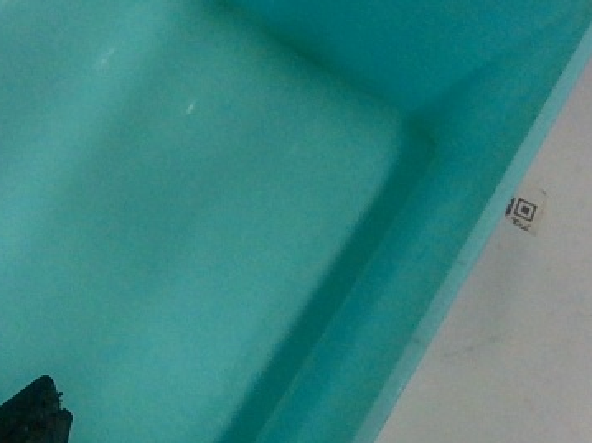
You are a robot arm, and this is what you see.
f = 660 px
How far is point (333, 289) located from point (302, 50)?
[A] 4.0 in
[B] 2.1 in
[A] 4.0 in
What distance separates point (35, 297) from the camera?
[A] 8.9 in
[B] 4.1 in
[A] 8.9 in
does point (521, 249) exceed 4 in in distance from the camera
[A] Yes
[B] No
[A] Yes
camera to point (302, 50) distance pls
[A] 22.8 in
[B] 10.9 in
[B] 10.9 in
